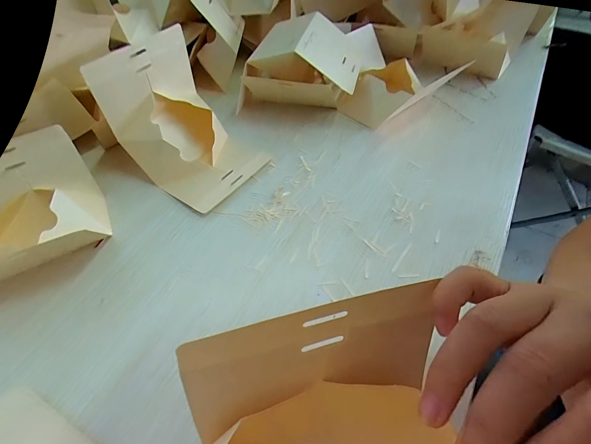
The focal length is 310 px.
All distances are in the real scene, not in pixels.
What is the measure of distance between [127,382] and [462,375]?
0.845 feet

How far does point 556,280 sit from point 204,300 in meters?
0.288

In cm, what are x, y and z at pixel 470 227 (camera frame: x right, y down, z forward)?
(19.0, 0.6, 33.6)

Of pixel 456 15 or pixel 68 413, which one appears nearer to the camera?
pixel 68 413

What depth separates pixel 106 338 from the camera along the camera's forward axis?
282 millimetres

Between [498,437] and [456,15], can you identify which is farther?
[456,15]

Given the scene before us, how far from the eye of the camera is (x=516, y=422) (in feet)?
0.345

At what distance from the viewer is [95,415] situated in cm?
24.1

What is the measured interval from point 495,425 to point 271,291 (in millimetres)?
215

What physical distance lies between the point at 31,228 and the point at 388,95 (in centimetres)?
48.6

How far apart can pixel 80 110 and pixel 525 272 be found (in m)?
1.365

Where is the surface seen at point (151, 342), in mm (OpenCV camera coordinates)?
(-129, 108, 278)

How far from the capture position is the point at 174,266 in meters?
0.323

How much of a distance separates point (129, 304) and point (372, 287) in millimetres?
237

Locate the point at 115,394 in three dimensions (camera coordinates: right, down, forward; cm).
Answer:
(-14.6, 14.0, 25.1)

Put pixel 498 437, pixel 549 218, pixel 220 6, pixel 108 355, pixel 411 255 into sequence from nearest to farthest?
pixel 498 437 → pixel 108 355 → pixel 411 255 → pixel 220 6 → pixel 549 218

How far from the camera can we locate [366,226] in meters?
0.343

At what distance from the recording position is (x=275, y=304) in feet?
0.955

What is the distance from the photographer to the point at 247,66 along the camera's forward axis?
0.427m

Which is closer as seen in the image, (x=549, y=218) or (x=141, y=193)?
(x=141, y=193)

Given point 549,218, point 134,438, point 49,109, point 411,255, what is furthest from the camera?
point 549,218

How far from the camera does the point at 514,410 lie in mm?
106

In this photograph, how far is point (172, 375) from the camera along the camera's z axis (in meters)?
0.261
